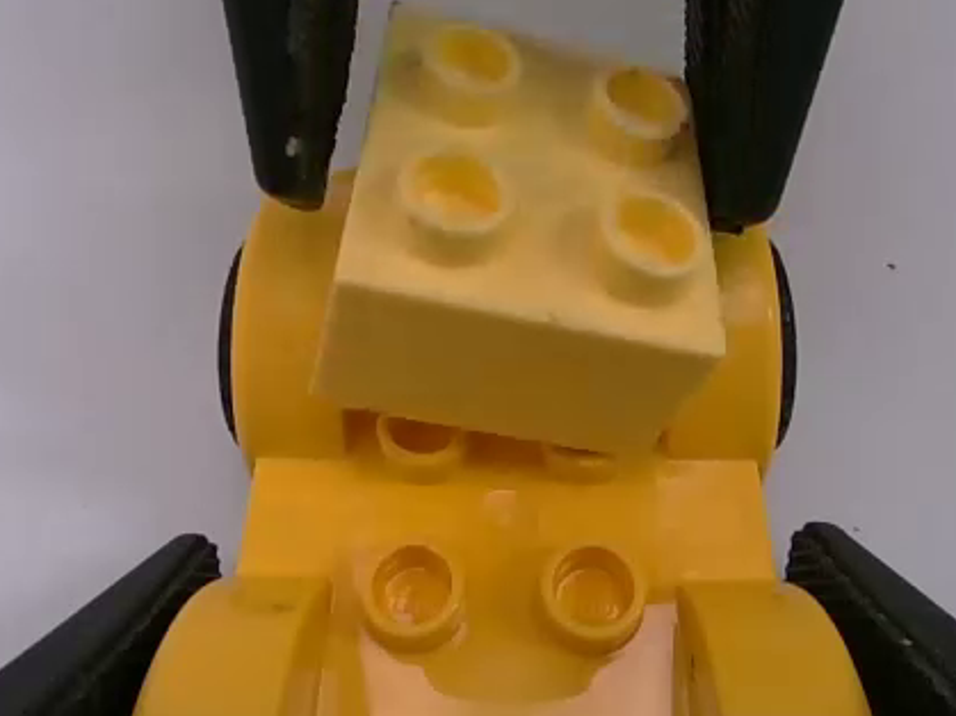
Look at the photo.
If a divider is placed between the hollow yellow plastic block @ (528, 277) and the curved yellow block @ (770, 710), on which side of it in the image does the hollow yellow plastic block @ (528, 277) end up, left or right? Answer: left
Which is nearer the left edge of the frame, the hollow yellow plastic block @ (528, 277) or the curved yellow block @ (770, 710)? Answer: the hollow yellow plastic block
